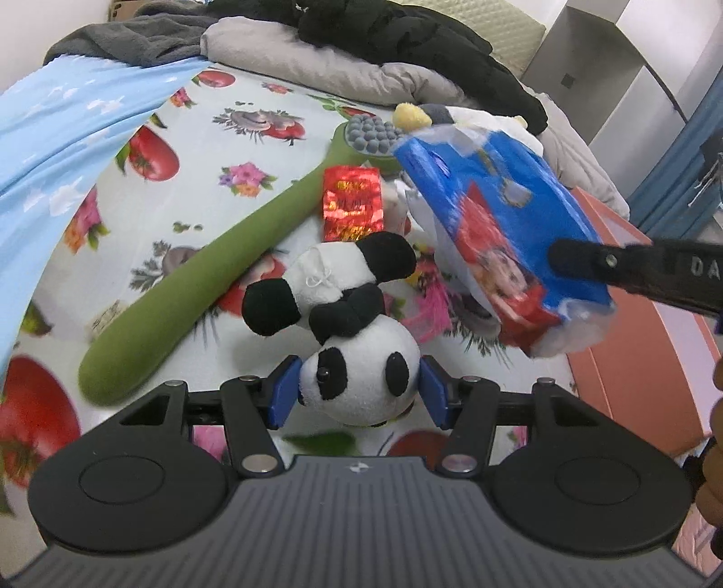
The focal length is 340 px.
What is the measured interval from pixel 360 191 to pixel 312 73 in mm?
363

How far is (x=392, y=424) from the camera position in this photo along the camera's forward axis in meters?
0.21

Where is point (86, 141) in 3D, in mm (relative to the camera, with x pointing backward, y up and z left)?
(-253, 155, 300)

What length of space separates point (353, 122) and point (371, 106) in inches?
8.92

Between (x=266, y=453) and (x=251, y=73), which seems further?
(x=251, y=73)

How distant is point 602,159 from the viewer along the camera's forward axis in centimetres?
167.1

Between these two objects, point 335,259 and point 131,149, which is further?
point 131,149

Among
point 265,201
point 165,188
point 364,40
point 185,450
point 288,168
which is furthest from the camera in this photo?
point 364,40

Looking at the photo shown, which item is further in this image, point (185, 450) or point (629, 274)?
point (629, 274)

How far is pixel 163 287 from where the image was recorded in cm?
18.5

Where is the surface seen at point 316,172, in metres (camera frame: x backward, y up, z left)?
(-0.321, 0.111, 0.044)

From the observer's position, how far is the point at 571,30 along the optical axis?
1358 mm

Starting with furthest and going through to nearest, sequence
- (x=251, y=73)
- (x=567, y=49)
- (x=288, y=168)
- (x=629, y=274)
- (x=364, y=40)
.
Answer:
(x=567, y=49) → (x=364, y=40) → (x=251, y=73) → (x=288, y=168) → (x=629, y=274)

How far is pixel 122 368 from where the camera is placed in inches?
5.84

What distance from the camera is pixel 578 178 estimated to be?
2.434 ft

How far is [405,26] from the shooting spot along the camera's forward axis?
55.0 centimetres

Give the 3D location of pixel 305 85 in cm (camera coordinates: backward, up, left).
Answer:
(-53.6, 36.1, 10.1)

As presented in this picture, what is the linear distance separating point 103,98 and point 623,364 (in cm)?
71.1

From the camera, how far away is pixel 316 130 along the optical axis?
0.43 meters

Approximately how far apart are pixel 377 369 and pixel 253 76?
1.828 feet

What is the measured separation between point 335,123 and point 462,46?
0.34 meters

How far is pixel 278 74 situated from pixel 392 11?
1.040 ft

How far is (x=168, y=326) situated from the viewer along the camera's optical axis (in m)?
0.18
